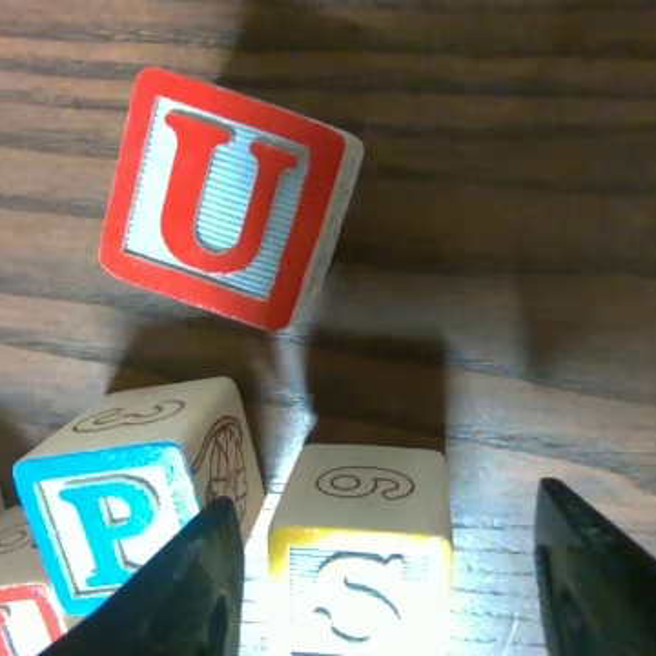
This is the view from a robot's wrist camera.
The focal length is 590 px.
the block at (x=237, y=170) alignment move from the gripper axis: 1.8 cm to the left, 5.7 cm up
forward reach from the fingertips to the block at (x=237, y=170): 1.2 cm
